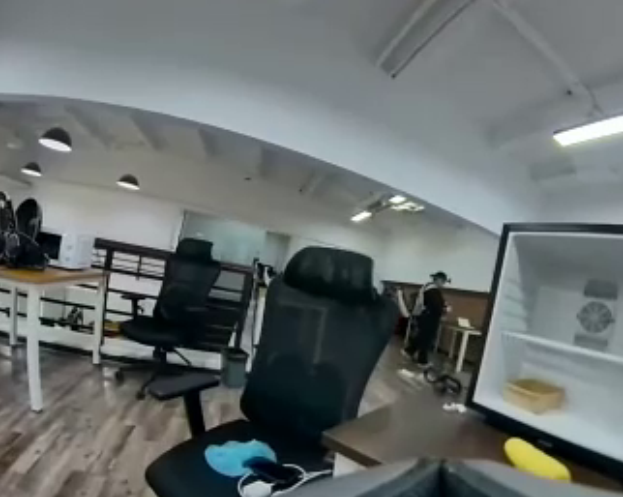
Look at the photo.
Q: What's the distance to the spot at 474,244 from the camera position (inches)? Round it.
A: ~172 inches
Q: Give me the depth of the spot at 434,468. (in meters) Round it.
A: ~0.08 meters
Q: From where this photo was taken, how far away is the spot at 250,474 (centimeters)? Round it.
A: ~72 centimeters
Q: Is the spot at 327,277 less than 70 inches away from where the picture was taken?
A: yes
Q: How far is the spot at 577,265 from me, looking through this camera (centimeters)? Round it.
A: ~55 centimeters
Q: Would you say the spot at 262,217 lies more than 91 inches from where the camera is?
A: yes
